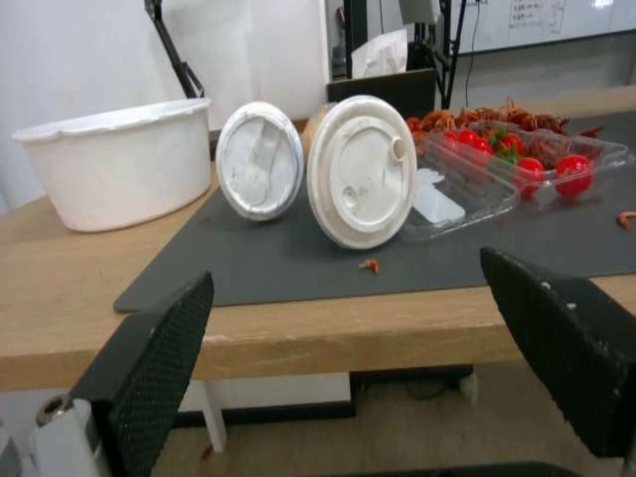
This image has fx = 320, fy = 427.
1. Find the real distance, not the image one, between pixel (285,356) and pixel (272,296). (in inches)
It's about 1.6 inches.
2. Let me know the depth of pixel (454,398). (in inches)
It's roughly 43.5 inches from the lens.
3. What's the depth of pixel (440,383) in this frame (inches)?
Roughly 45.3 inches from the viewpoint.
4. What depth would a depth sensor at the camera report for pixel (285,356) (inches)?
Roughly 7.8 inches from the viewpoint.
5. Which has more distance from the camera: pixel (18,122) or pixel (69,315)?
Pixel (18,122) is further away.
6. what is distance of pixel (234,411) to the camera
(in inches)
About 43.2 inches from the camera.
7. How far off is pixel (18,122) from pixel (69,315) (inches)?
Close to 33.2 inches.
